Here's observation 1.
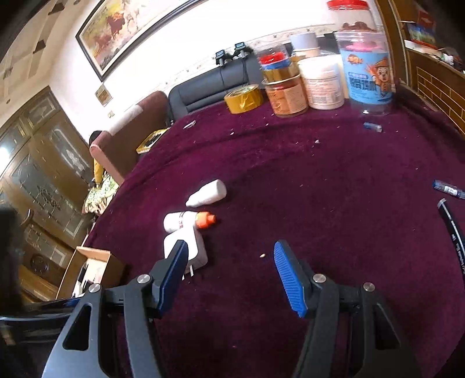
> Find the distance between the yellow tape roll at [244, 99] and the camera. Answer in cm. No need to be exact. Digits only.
43
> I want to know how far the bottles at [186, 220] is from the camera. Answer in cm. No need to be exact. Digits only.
22
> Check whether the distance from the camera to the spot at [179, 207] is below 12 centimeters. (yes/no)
No.
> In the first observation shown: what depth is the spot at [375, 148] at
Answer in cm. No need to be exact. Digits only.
19
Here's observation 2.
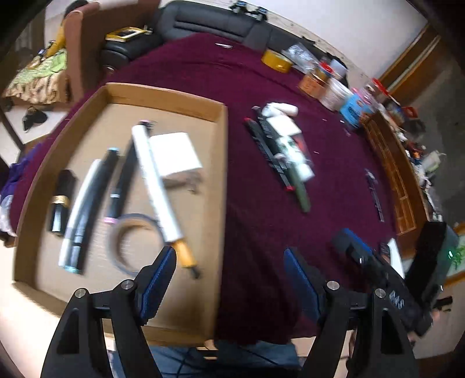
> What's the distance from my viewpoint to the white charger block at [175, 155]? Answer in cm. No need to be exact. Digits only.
19
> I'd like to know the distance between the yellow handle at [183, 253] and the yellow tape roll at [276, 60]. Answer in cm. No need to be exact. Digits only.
67
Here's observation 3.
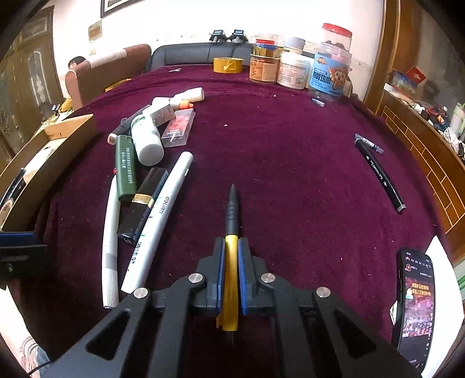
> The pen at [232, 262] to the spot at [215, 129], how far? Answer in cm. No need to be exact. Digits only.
19
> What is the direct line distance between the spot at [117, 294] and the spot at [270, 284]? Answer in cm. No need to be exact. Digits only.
10
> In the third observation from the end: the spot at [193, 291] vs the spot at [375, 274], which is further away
spot at [193, 291]
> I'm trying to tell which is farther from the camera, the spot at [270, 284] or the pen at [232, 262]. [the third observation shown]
pen at [232, 262]
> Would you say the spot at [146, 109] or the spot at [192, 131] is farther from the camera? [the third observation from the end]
spot at [146, 109]
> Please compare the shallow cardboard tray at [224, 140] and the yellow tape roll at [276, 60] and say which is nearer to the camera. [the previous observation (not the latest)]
shallow cardboard tray
